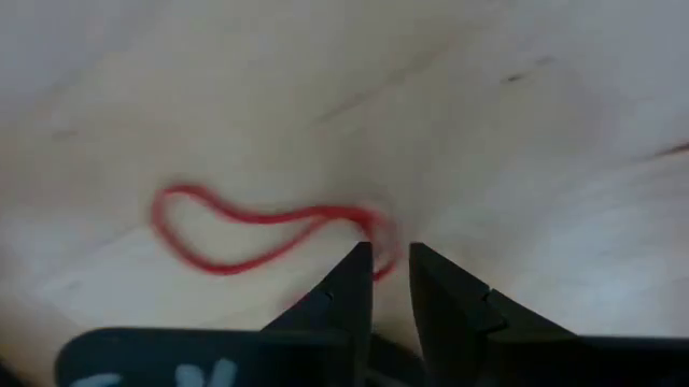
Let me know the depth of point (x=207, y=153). Depth: 10.4 cm.
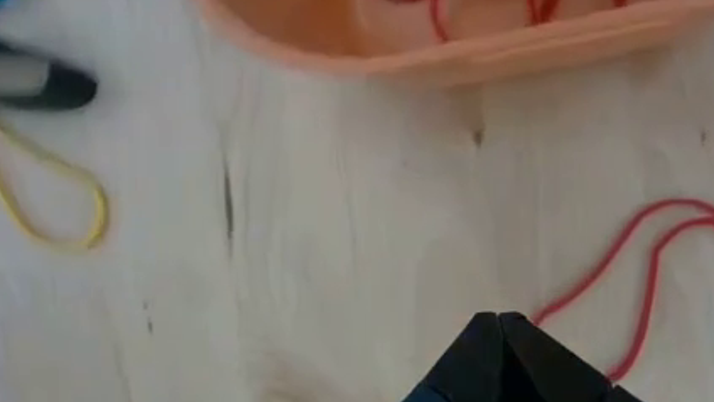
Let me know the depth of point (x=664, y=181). Depth: 16.1 cm.
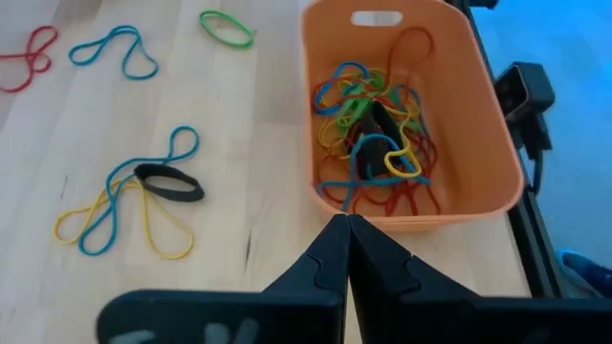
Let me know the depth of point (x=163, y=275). Depth: 24.2 cm.
